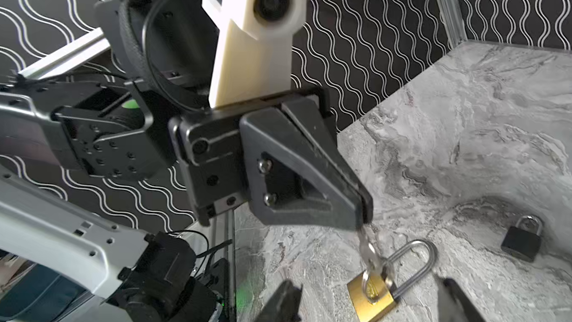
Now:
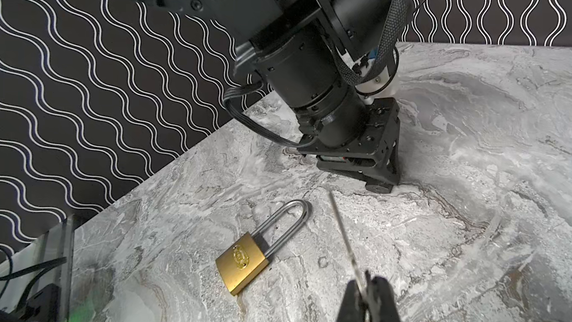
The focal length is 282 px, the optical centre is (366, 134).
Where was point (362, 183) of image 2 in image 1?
[496, 239]
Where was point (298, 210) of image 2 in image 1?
[423, 251]
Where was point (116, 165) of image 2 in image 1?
hidden
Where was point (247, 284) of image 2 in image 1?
[376, 320]
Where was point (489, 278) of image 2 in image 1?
out of view
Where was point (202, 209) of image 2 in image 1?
hidden
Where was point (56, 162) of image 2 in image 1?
hidden
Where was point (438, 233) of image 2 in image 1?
out of view
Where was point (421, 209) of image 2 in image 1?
out of view
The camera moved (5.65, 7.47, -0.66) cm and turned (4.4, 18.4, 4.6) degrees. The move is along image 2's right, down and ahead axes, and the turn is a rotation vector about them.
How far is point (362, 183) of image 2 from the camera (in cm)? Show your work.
In image 1: (496, 239)
Lens distortion: small, but non-square pixels can throw off triangulation
Depth by eye ~ 36.4 cm
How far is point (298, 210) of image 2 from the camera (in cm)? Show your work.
In image 1: (423, 251)
Lens distortion: small, but non-square pixels can throw off triangulation
Depth by eye ~ 36.5 cm
